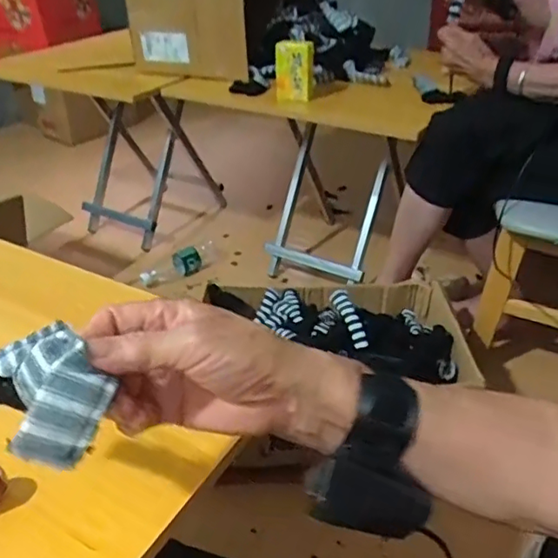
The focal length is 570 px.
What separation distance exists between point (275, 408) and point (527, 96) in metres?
0.918

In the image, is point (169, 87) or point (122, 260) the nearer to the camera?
point (169, 87)

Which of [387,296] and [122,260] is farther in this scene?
[122,260]

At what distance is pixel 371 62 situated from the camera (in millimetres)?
1242

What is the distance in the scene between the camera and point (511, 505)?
1.110ft

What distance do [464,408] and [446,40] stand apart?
880 millimetres

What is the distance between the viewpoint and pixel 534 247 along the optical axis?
3.327 feet

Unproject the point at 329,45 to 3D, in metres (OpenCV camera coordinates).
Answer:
(0.108, -0.497, 1.220)

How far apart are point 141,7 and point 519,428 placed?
1.198 meters

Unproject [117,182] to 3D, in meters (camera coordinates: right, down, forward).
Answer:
(-0.558, -0.335, 1.981)

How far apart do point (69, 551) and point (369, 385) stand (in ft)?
0.710

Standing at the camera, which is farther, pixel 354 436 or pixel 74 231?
pixel 74 231

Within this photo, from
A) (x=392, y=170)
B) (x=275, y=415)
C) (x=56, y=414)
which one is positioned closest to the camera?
(x=56, y=414)

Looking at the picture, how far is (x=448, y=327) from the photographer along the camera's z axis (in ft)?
3.399

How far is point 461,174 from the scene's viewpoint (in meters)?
1.030

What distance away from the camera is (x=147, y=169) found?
6.228 feet

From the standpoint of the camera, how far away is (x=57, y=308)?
586mm

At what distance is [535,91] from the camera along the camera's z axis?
1002 mm

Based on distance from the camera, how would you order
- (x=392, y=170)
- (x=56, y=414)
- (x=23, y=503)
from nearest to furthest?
(x=56, y=414), (x=23, y=503), (x=392, y=170)

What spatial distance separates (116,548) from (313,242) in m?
1.554

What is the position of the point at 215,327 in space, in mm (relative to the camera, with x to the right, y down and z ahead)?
(-34, 26, 311)

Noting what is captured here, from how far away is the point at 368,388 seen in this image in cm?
33.9

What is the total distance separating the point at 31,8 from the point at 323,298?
1701mm
